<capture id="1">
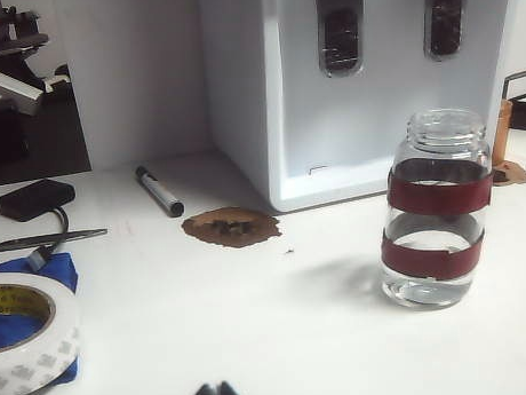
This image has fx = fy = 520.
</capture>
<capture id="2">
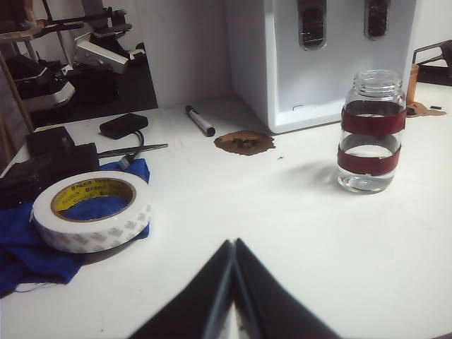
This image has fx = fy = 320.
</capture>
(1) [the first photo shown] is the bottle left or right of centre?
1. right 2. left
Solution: 1. right
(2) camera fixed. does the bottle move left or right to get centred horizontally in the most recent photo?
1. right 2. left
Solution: 2. left
